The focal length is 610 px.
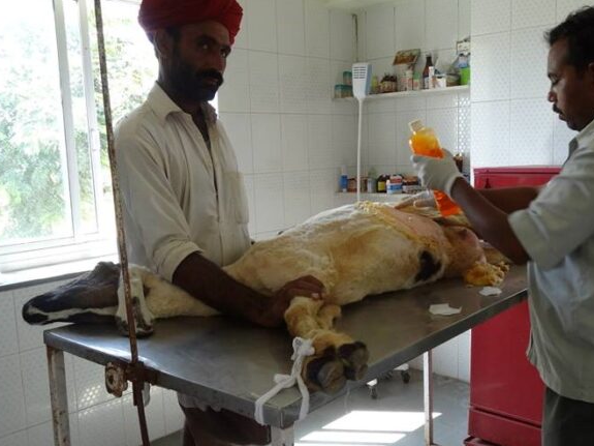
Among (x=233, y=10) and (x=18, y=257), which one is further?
(x=18, y=257)

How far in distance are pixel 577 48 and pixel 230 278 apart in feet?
2.96

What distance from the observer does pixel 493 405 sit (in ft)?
7.90

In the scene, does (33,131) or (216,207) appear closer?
(216,207)

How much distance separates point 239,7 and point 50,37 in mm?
1416

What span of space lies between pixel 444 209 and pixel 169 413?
171 centimetres

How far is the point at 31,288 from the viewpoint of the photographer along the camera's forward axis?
94.7 inches

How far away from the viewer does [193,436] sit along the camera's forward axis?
1.61 metres

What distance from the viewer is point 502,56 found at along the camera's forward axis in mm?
2707

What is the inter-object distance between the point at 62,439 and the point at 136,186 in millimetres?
581

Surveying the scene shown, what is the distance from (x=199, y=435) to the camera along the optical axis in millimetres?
1577

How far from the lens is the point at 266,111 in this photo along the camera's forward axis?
3.15m

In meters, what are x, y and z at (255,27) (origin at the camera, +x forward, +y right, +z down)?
(3.05, -0.20, -0.96)

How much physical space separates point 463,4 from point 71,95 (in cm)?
193

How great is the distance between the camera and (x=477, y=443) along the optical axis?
96.6 inches

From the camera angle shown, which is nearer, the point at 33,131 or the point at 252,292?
the point at 252,292

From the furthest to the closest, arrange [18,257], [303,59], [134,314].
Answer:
1. [303,59]
2. [18,257]
3. [134,314]

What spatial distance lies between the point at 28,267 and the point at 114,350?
158cm

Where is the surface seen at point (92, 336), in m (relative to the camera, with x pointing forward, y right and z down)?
(1.37, -0.44, 0.25)

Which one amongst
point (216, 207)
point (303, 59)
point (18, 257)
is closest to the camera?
point (216, 207)

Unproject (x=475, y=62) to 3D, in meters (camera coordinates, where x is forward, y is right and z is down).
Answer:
(2.81, 0.83, -0.75)

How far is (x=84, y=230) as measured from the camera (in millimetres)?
2858

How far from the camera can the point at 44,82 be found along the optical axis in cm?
270
